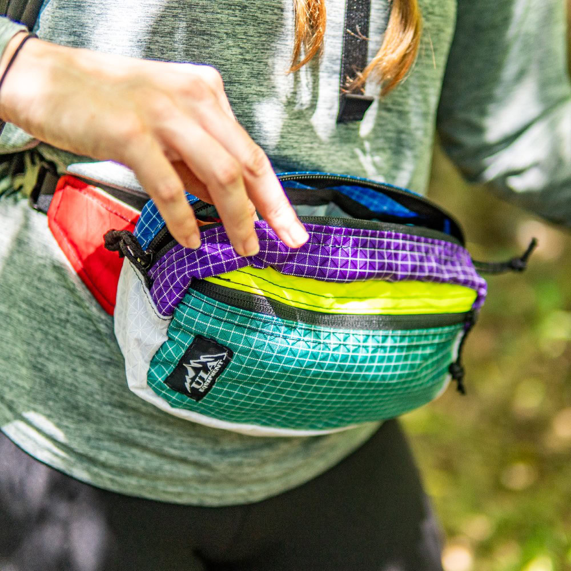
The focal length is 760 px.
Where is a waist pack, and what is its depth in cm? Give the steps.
Pixel: (299, 310)
Opposite edges: (116, 336), (522, 267)
Span in the image = √((522 - 116)² + (336 - 267)²) = 412 px
Actual span ≈ 25.2 cm
Depth = focal length · actual span / span in the image = 760 · 25.2 / 412 = 46.5 cm
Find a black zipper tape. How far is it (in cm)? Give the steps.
Pixel: (319, 316)
Opposite edges: (191, 289), (465, 321)
Span in the image = √((465 - 191)² + (321 - 289)²) = 276 px
Actual span ≈ 16.7 cm
Depth = focal length · actual span / span in the image = 760 · 16.7 / 276 = 46.0 cm
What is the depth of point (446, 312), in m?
0.511
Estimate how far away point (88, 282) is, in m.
0.494
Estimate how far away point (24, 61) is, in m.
0.394
